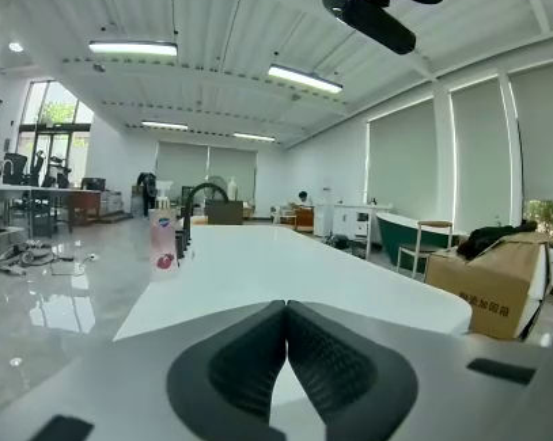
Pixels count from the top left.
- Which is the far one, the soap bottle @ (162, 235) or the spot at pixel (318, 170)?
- the spot at pixel (318, 170)
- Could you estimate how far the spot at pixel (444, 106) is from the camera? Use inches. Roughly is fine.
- about 86 inches
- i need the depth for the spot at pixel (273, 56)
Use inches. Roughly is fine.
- about 96 inches
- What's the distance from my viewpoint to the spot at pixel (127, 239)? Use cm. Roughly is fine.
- about 310 centimetres
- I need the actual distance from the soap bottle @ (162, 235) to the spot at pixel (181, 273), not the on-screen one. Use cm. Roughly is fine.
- about 17 centimetres
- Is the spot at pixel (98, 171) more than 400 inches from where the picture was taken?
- no
